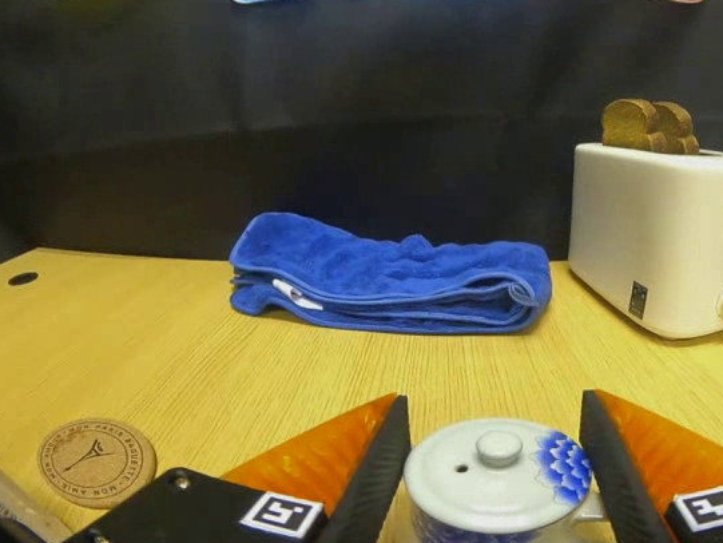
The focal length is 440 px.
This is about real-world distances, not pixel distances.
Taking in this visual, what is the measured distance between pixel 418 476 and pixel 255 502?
2.00 inches

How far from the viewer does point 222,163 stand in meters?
0.489

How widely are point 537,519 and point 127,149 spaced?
0.591 meters

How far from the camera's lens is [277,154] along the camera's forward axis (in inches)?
18.72

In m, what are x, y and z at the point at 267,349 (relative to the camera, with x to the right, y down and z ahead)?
(-0.077, 0.071, 0.335)

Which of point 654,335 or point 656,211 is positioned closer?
point 656,211

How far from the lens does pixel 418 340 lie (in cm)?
33.9

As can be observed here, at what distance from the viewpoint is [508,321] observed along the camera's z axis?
1.093 ft

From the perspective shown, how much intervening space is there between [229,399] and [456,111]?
0.391 m

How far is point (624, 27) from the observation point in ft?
1.198

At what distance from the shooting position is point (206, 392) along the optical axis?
27.4 cm

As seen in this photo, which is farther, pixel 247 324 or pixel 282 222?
pixel 282 222

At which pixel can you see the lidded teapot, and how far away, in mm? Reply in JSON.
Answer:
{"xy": [497, 507], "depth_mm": 96}

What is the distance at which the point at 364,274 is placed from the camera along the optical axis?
1.375 ft

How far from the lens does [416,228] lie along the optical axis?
0.501 metres

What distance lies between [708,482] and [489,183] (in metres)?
0.445

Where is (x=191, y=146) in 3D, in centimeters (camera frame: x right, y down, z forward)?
(-21.9, -16.1, 48.2)

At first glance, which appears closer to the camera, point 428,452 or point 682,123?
point 428,452
